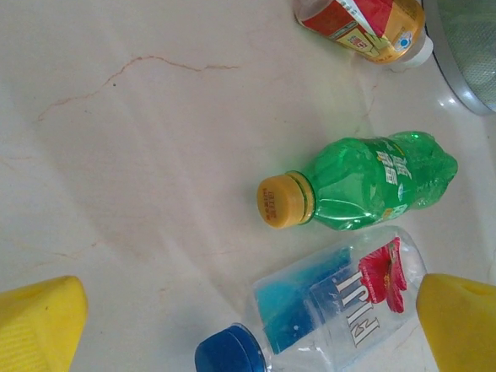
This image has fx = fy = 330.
Q1. Fill the blank with left or right so the sentence is correct for the camera view: 'The gripper is not to the ___ of the blue-capped bottle seen at (x=329, y=309).'
A1. right

Q2. If you crop this photo from the top edge downward, is the red-and-gold bottle seen at (x=363, y=13) the last of the two to be cut away, compared with the blue-capped bottle seen at (x=329, y=309)?
A2. no

Q3. Would the red-and-gold bottle seen at (x=363, y=13) get closer to the centre if the camera's view shifted left?
A3. no

